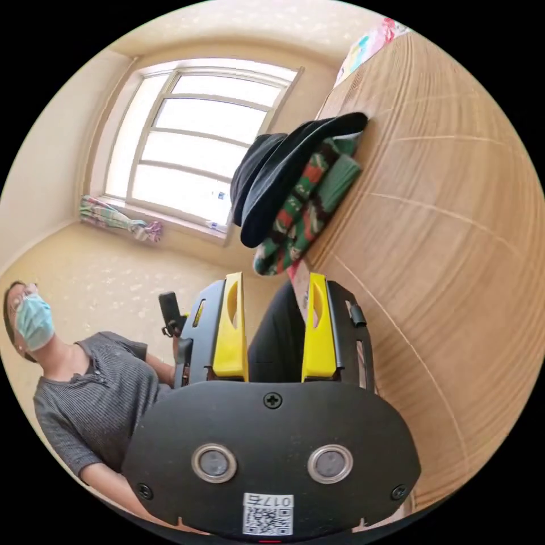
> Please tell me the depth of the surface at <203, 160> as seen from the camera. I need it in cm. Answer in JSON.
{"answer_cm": 106.3}
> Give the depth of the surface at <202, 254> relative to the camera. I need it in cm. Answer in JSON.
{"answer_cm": 135.2}
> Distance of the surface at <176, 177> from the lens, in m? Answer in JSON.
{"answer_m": 1.109}
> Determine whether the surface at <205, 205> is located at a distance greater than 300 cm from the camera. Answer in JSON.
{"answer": false}
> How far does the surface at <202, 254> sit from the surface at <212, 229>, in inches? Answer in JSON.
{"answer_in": 9.7}
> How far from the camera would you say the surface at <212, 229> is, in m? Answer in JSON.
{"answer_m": 1.306}
